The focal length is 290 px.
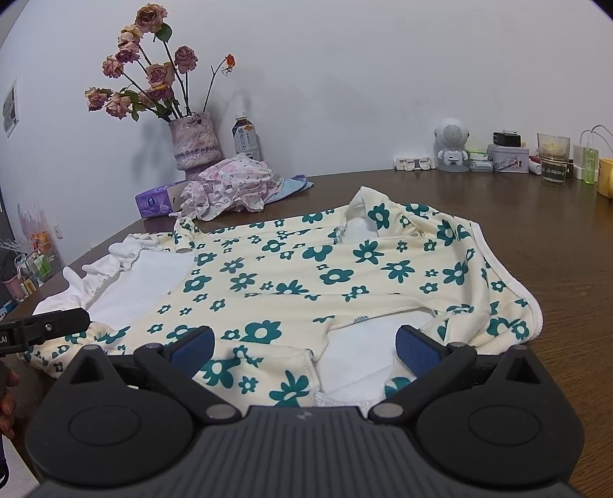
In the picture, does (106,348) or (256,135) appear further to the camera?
(256,135)

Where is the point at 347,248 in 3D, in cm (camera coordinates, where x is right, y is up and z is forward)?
(4.1, 1.0, 28.8)

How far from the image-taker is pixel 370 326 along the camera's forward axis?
19.0 centimetres

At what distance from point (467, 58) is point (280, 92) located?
1.691ft

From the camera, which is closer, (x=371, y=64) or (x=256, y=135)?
(x=371, y=64)

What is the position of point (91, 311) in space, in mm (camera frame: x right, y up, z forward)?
(-263, -65, 272)

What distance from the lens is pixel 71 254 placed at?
1.278 m

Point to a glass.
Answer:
(552, 161)

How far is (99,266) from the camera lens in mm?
354

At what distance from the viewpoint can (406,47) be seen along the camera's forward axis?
546mm

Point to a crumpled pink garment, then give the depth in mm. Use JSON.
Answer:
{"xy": [233, 184], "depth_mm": 513}

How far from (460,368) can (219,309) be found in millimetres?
208

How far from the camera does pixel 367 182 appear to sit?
0.587 metres

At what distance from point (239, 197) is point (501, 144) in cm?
63.6

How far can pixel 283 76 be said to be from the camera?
66.0 cm

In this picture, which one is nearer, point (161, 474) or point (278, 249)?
point (161, 474)

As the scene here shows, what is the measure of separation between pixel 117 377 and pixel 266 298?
17.9cm

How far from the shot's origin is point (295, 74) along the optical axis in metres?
0.651

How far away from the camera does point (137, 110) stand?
1.976 feet
